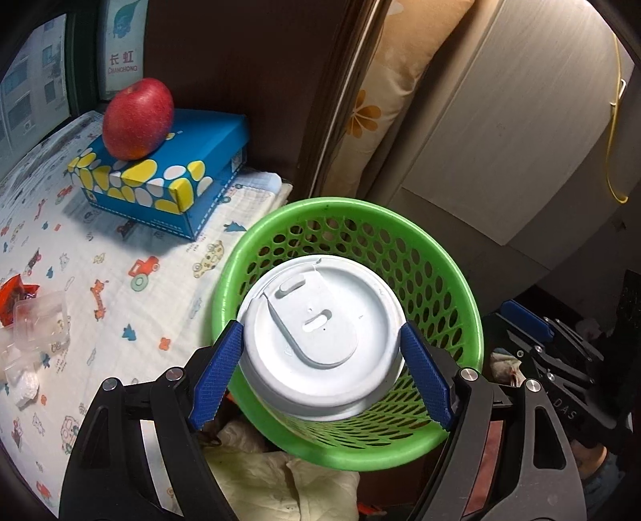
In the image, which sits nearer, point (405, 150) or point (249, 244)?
point (249, 244)

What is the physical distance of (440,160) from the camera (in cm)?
47.5

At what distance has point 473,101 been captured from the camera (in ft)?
1.13

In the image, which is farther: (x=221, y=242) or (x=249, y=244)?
(x=221, y=242)

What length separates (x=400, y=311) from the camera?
124 millimetres

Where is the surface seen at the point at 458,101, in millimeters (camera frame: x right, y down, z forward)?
(268, -311, 359)

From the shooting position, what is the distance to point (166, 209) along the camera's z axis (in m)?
0.20

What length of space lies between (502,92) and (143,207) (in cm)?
61.8

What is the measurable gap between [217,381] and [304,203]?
0.675 feet

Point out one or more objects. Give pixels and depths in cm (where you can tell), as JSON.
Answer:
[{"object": "blue spotted box", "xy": [168, 176], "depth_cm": 18.7}, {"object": "red apple", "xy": [138, 118], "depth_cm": 15.6}, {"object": "printed sheet", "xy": [120, 288], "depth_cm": 20.1}, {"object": "white lidded paper cup", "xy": [321, 336], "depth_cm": 11.0}, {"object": "clear plastic tub", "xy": [40, 324]}, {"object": "red wrapper", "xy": [16, 296]}]

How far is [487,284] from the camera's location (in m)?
0.74

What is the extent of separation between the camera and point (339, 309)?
11.7 centimetres

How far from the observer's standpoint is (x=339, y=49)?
0.650 ft

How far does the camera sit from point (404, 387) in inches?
11.01

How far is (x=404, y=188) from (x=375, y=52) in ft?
1.12

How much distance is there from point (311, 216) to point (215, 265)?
0.12 meters

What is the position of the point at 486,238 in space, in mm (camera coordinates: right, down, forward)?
(466, -59, 586)

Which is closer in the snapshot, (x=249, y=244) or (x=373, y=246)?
(x=249, y=244)
